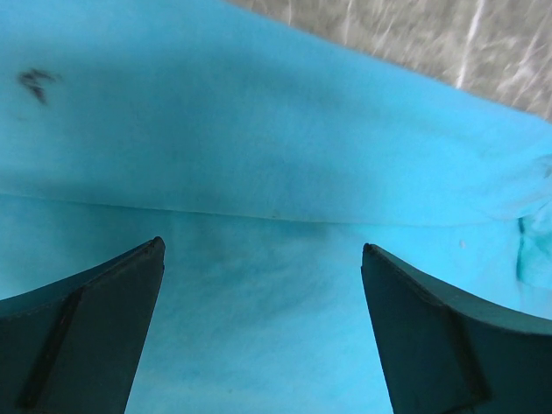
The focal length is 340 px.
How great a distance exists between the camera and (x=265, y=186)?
0.566ft

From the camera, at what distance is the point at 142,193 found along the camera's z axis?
0.148m

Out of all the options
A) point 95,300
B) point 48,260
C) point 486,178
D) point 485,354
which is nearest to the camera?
point 485,354

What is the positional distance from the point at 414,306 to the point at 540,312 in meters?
0.366

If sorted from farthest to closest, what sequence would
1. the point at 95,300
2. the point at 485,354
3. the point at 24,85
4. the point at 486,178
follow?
the point at 486,178, the point at 24,85, the point at 95,300, the point at 485,354

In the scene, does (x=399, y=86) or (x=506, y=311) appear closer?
(x=506, y=311)

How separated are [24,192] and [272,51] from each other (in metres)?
0.117

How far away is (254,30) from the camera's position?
0.484ft

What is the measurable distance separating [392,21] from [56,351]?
0.199 meters

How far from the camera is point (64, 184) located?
5.29 inches

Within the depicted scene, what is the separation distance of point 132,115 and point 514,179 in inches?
10.73

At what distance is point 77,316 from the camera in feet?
0.280

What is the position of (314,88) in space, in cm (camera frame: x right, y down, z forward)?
(1.9, -5.8, 16.8)

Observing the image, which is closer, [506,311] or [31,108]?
[506,311]

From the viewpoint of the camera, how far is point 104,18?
124mm

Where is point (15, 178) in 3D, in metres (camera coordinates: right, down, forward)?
(-0.098, -0.010, 0.127)

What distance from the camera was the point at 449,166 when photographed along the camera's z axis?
226 millimetres

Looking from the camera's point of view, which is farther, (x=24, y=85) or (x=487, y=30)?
(x=487, y=30)

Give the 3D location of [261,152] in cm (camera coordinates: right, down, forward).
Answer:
(-0.7, -2.6, 16.6)

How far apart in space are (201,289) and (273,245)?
0.044 m

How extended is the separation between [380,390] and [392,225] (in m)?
0.147

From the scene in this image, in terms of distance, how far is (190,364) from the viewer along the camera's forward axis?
18.7 centimetres

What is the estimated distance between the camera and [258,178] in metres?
0.169
